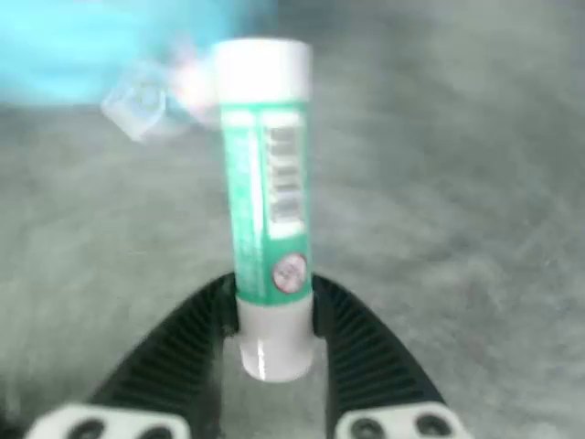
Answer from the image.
**Question:** Estimate the distance from the camera to the green glue stick @ x=263, y=164. Give it in centimeters.
**Answer:** 10

**Question:** What's the depth to the spot at x=343, y=307 in centimeters?
**Answer:** 11

**Question:** How much extra depth does the spot at x=538, y=240 have over the spot at x=260, y=19 in centimeters?
**Answer:** 4

**Question:** Would the spot at x=218, y=37 be more than 32 cm from the camera in this shot? True or false?
**Answer:** False

**Question:** I want to know how far the spot at x=429, y=329 is from the camera. Give it in centimeters.
**Answer:** 22

**Question:** Which object, the spot at x=183, y=43 or the spot at x=484, y=364, has more distance to the camera?
**Answer:** spot at x=484, y=364

**Question:** Can you estimate how far the spot at x=429, y=329 is from the spot at x=260, y=19 in centimeters?
**Answer:** 17

